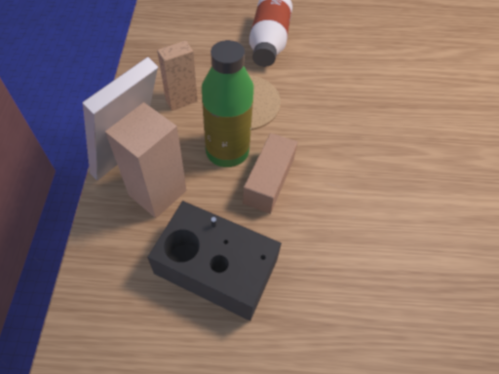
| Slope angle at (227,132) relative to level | 90 degrees |
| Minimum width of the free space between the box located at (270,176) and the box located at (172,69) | 11.4 cm |
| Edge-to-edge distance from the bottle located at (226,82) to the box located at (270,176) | 1.8 cm |
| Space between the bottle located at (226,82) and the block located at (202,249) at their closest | 7.6 cm |
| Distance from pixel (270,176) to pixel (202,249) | 10.6 cm |
